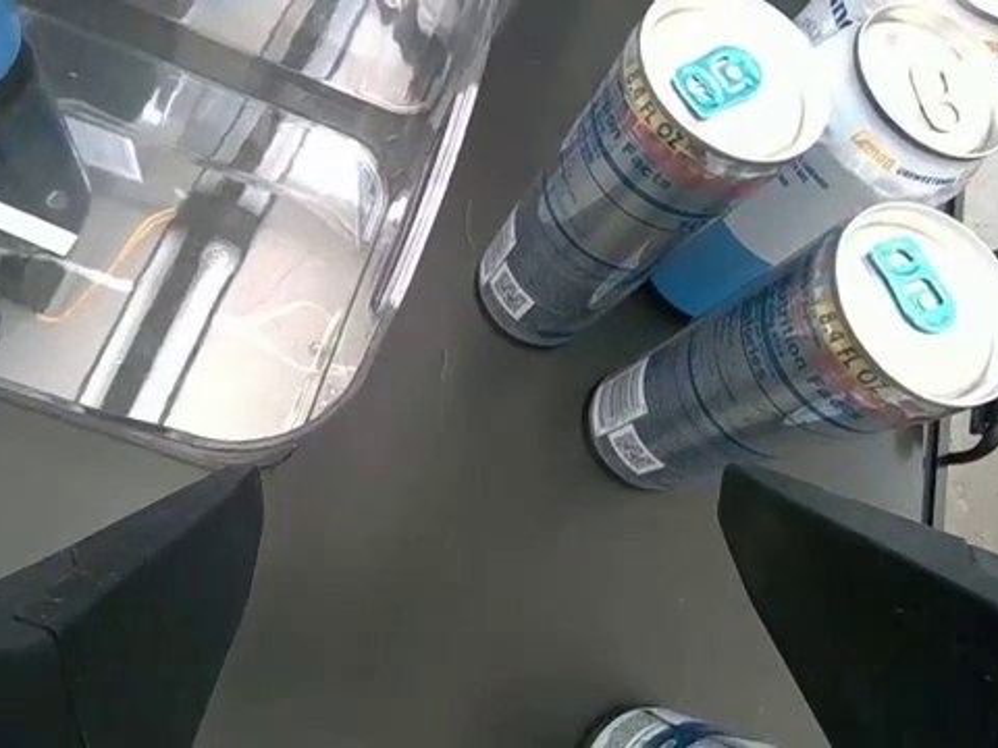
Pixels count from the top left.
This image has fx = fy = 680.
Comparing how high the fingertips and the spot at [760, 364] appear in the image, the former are lower.
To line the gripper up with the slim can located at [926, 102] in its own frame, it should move 13.2 cm to the right and 6.5 cm up.
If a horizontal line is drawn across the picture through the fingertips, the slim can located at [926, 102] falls above it.
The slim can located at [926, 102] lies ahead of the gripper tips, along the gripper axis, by 11.0 cm.
